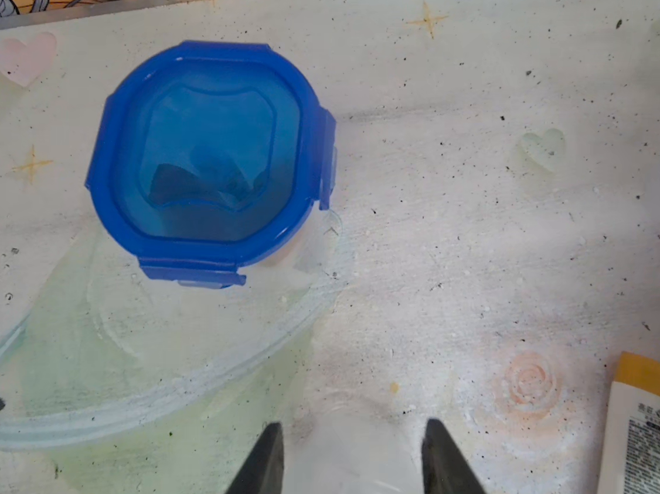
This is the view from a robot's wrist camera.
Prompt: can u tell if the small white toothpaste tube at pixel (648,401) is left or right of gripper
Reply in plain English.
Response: Right, that's it.

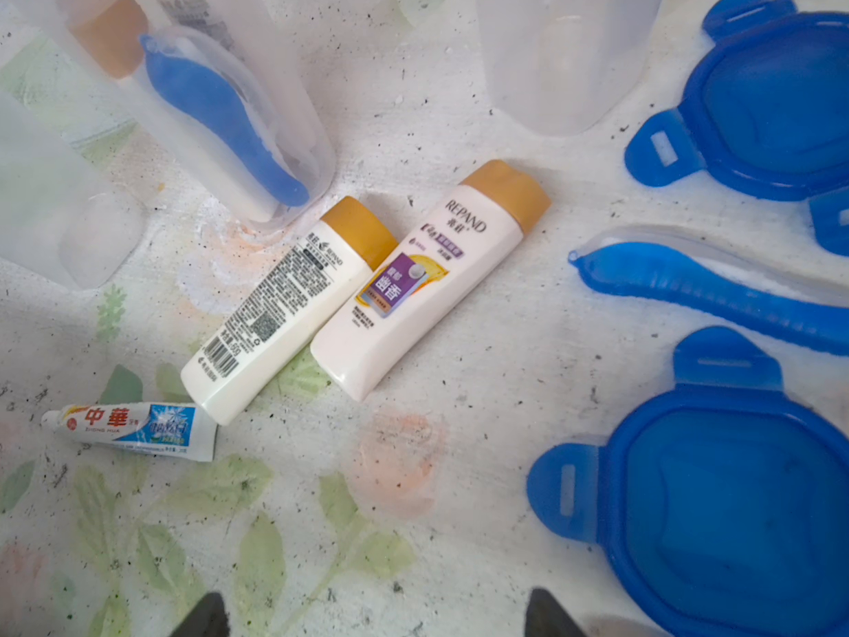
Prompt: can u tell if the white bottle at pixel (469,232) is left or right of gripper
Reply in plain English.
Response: Right, that's it.

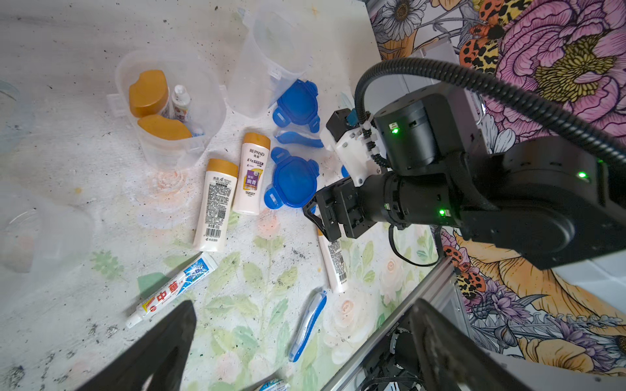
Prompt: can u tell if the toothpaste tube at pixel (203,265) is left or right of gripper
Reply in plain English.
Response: Left, that's it.

